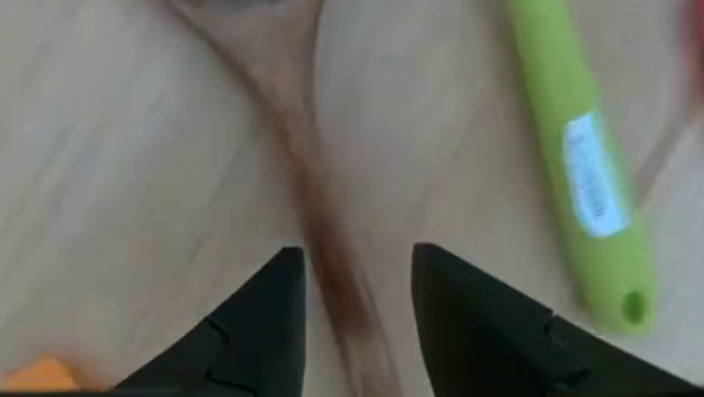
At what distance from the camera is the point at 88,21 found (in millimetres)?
122

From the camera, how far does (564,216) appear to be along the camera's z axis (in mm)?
145

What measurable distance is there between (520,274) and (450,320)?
0.240ft

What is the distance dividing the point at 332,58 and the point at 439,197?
4.4 centimetres

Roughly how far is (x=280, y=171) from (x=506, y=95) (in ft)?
0.201

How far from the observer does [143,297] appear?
13.2 cm

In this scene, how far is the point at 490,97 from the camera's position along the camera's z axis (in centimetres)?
14.8

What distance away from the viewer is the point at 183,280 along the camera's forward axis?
0.439 ft

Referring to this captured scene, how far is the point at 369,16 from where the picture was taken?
0.138 metres

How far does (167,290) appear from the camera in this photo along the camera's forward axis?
133mm

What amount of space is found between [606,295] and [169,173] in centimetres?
11.2

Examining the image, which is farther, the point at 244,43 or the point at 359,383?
the point at 359,383

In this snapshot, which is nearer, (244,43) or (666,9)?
(244,43)

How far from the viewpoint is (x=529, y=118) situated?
0.150 m

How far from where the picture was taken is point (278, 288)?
0.084 m

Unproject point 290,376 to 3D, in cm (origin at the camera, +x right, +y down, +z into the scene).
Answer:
(-0.9, 2.5, 8.1)

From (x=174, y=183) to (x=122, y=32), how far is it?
37 millimetres

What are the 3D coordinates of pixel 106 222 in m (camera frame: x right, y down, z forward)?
(-0.057, 0.006, 0.128)

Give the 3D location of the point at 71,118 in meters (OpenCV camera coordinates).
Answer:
(-0.064, -0.018, 0.124)

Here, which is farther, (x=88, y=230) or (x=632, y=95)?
(x=632, y=95)

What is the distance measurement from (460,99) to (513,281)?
5.0 cm
